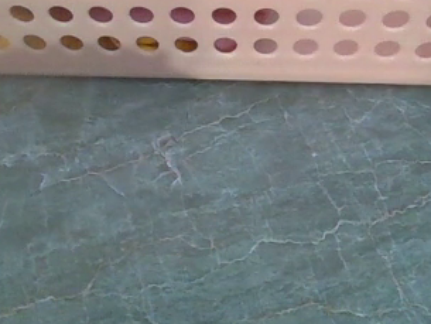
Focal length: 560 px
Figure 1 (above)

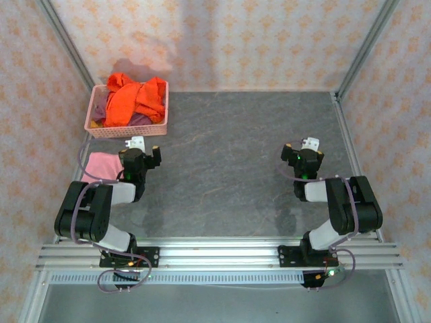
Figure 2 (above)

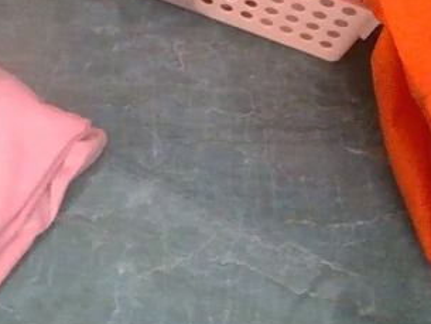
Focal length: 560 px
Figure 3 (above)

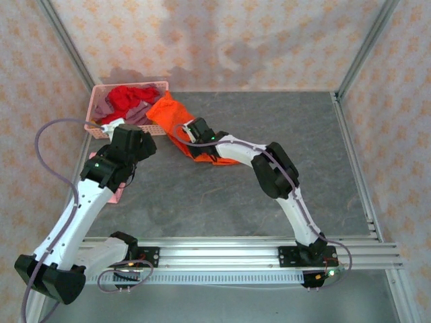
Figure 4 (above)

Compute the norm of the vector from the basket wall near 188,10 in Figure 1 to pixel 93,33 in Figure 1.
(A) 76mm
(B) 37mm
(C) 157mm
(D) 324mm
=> B
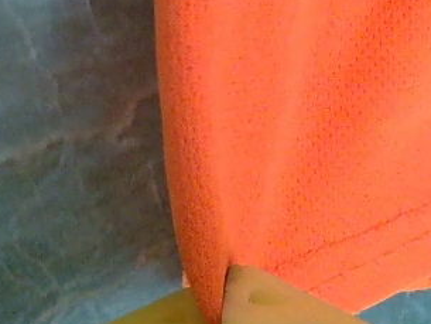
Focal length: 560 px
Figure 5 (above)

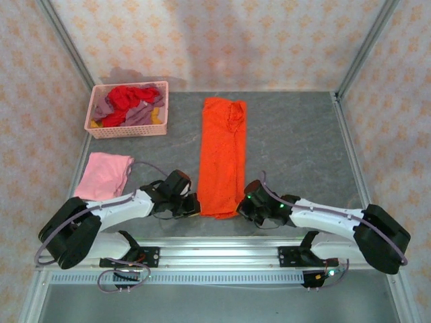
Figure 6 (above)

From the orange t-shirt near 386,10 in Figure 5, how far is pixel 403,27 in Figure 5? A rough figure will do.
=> 5mm.
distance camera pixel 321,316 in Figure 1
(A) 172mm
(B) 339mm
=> A
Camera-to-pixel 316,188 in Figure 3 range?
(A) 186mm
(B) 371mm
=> B
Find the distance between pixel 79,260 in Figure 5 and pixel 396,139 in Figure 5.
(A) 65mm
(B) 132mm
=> A
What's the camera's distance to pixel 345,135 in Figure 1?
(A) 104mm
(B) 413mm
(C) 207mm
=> C
